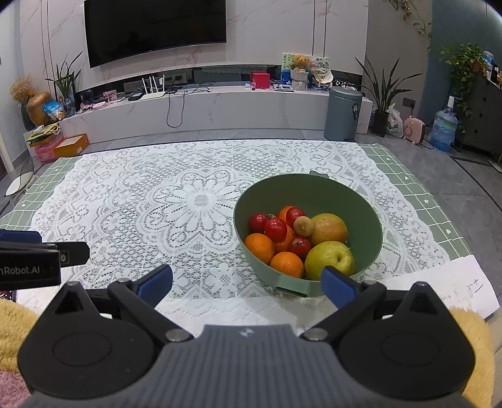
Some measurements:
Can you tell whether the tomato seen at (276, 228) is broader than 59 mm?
Nope.
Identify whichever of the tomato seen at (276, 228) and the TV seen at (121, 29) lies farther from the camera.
The TV.
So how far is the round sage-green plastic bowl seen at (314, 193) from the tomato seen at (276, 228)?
107 mm.
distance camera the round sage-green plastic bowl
369 mm.
